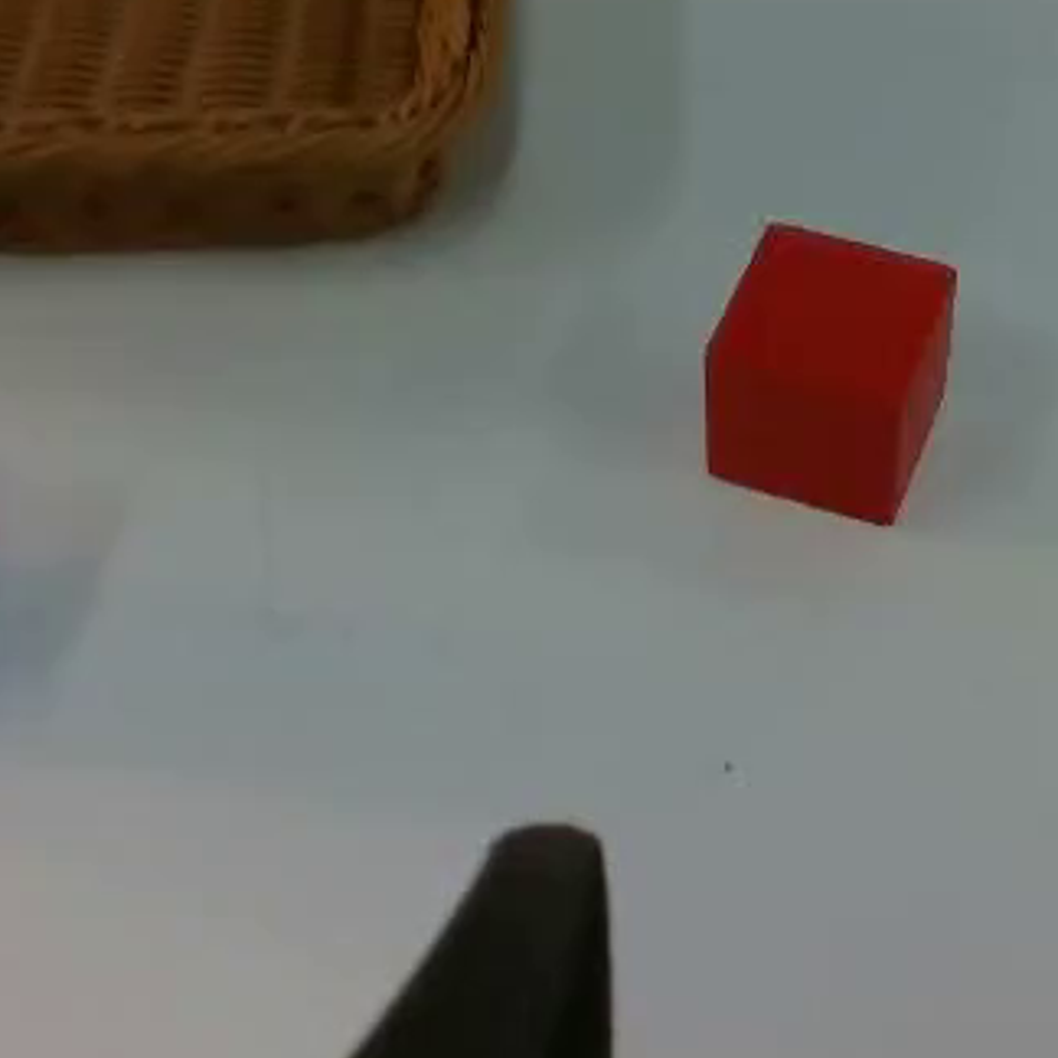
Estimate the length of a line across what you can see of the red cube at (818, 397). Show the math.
True size ≈ 6.5 cm
Edge pixels: (793, 500), (857, 244)
Size in the image = √((857 - 793)² + (500 - 244)²) = 264 px
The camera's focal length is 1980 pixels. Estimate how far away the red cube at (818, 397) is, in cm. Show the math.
Depth = focal length × true size / size in the image = 1980 × 6.5 / 264 = 48.8 cm
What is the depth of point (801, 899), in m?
0.424
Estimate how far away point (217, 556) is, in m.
0.485
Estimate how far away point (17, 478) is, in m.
0.502
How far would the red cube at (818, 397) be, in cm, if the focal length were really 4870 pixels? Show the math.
Depth = focal length × true size / size in the image = 4870 × 6.5 / 264 = 119.9 cm
